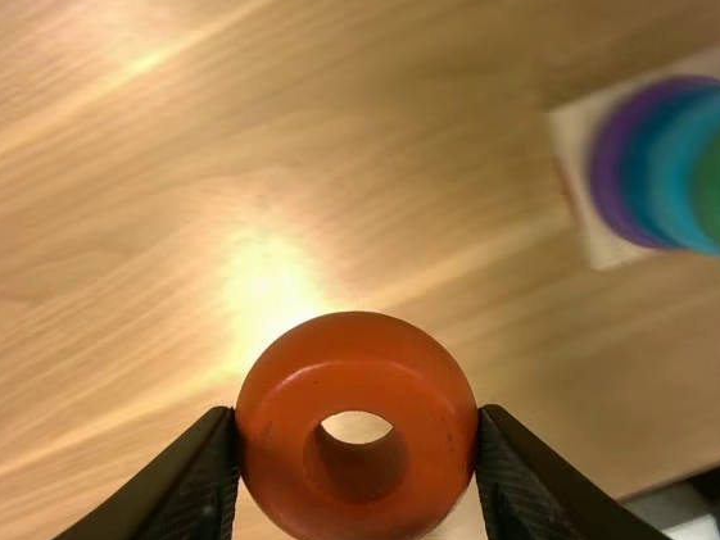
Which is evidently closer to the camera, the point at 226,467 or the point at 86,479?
the point at 226,467

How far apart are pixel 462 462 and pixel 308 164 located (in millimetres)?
201

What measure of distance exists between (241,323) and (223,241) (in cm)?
4.8

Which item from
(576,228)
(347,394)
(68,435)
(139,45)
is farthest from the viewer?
(68,435)

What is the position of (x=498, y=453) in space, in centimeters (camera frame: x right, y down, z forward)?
(2.0, 2.6, 7.3)

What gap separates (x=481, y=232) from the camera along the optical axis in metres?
0.268

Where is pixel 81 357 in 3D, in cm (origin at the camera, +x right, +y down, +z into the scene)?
(-16.1, 5.1, 28.7)

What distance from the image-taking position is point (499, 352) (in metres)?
0.287

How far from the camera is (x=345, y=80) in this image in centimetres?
24.6

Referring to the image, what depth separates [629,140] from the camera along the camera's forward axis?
208mm

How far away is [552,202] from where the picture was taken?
0.866 ft

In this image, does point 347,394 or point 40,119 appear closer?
point 347,394

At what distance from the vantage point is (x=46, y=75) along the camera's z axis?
244mm

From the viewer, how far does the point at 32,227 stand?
266 millimetres

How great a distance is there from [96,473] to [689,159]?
0.350 metres

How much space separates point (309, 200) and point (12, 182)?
15.9 cm

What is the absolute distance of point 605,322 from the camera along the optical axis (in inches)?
11.13

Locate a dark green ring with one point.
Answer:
[718, 194]

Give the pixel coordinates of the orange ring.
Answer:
[357, 364]
